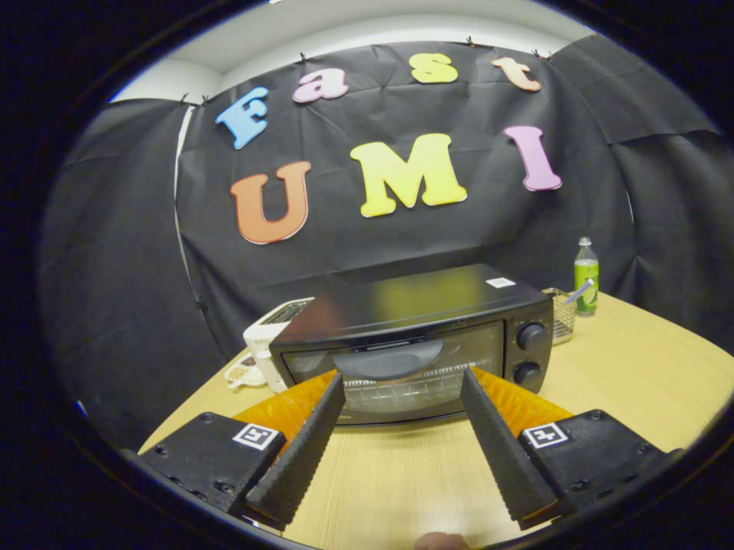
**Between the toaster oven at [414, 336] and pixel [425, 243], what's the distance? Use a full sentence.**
The estimated distance from pixel [425, 243] to the toaster oven at [414, 336] is 59.1 cm.

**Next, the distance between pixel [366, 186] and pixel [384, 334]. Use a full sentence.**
A straight line from pixel [366, 186] to pixel [384, 334] would be 66.4 cm long.

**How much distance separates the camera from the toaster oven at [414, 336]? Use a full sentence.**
Seen from the camera, the toaster oven at [414, 336] lies at a depth of 22.1 cm.

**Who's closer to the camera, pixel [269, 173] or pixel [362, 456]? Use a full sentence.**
Of pixel [269, 173] and pixel [362, 456], the one in front from the camera's view is pixel [362, 456].

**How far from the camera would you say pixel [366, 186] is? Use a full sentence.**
In camera coordinates, pixel [366, 186] has a depth of 75.6 cm.

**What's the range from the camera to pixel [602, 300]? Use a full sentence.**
The depth of pixel [602, 300] is 41.1 cm.

